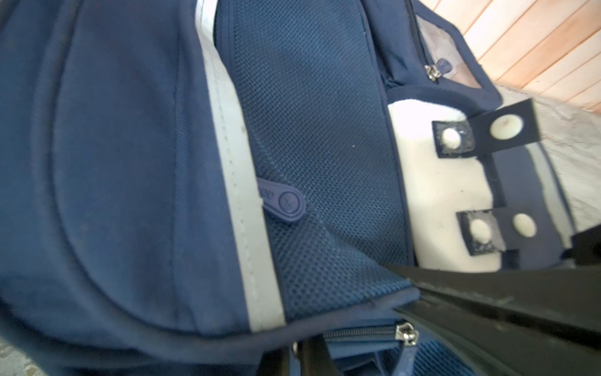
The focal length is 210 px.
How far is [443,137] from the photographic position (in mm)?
162

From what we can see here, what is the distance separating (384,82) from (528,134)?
102 millimetres

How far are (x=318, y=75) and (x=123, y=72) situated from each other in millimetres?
100

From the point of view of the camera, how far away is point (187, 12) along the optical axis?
0.286 ft

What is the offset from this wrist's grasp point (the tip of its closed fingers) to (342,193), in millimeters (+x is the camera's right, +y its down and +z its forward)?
(27, -51, 23)

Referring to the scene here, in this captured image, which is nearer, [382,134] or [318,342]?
[318,342]

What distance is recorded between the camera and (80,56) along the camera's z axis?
0.062 metres

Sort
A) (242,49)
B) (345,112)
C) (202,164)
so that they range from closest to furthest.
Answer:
(202,164), (242,49), (345,112)

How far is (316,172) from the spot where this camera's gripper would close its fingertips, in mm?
65

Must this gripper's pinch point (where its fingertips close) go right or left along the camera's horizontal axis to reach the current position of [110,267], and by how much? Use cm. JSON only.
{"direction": "left", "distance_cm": 4.7}

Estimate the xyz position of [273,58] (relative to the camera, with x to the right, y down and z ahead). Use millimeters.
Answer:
(-12, -71, 118)

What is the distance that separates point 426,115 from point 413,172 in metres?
0.050

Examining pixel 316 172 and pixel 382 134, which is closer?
pixel 316 172

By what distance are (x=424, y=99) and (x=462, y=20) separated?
32.9 cm

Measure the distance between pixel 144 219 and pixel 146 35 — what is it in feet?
0.210

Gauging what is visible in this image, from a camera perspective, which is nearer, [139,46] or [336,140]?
[139,46]

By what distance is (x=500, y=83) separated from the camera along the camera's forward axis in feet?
1.384

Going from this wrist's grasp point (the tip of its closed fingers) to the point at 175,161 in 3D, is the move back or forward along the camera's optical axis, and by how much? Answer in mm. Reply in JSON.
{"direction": "back", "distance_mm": 25}

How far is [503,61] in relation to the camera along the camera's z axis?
40.4 centimetres

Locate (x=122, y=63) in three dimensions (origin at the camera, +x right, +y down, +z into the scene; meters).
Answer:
(-0.057, -0.040, 0.069)

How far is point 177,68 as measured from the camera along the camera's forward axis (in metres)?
0.082

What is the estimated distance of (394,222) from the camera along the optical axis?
12.9 centimetres

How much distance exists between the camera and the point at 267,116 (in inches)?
4.18

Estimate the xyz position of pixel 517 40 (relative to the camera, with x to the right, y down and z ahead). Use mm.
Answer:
(395, -253, 374)

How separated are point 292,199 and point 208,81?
0.162 feet

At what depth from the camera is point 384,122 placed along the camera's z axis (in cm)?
14.7

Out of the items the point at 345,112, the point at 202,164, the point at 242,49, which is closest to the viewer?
the point at 202,164
